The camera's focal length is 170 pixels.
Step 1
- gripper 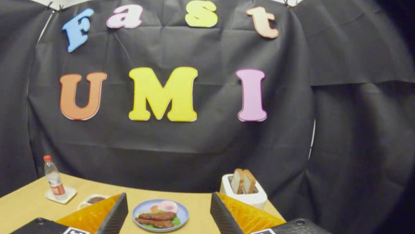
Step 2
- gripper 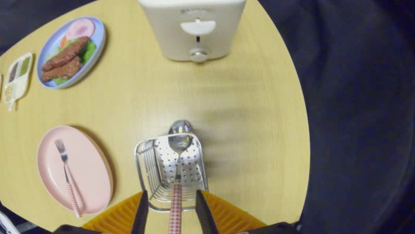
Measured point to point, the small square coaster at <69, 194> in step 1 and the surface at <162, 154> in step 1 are 19.9 inches apart.
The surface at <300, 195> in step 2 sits 11.2 inches from the camera.
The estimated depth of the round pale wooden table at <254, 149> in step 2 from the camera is 11.3 inches.
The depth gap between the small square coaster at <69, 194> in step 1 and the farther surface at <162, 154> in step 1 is 13.8 inches.
